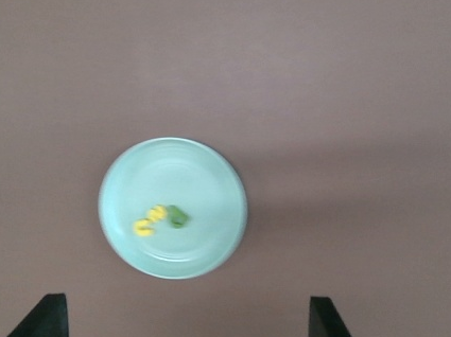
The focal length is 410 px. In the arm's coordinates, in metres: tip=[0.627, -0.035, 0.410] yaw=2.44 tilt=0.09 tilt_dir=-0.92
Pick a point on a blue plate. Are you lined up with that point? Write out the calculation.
Blue plate: pixel (178, 172)
Where the gripper would land: (235, 173)
Offset right in the picture ≈ -0.081 m
Offset up in the picture ≈ 0.000 m
Picture right, in the arm's axes = (cos(yaw), sin(yaw)) = (cos(2.44), sin(2.44)) = (-0.764, 0.645)
Picture up, in the arm's axes = (-sin(yaw), cos(yaw)) = (-0.645, -0.764)
Move = offset right × picture right + offset up × picture up = -0.081 × (-0.764, 0.645) + 0.000 × (-0.645, -0.764) = (0.062, -0.052) m
New position = tip + move = (0.627, -0.035) + (0.062, -0.052) = (0.689, -0.087) m
Length of the move = √(0.062² + (-0.052)²) = 0.081 m
Lined up (within 0.02 m)? 0.081 ≥ 0.02, so no
